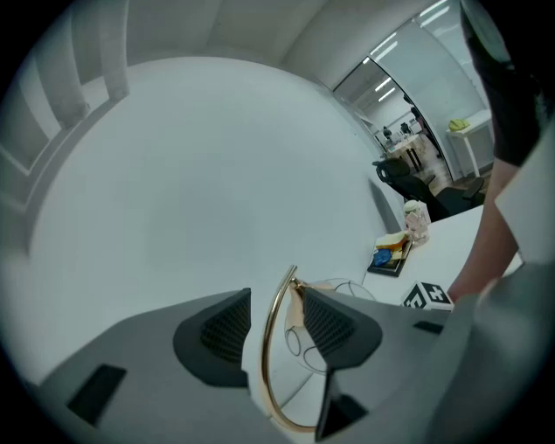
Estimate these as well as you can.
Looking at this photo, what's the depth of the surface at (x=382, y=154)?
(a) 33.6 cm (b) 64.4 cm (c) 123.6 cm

(c) 123.6 cm

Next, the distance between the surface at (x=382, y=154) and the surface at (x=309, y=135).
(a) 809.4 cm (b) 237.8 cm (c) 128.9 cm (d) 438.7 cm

(c) 128.9 cm

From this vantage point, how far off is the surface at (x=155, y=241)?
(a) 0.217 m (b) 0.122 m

(a) 0.217 m

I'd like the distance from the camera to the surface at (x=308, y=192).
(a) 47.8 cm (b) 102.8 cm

(a) 47.8 cm

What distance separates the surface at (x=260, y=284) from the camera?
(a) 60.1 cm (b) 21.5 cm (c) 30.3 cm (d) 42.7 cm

(c) 30.3 cm

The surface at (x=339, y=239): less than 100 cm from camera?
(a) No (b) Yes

(b) Yes

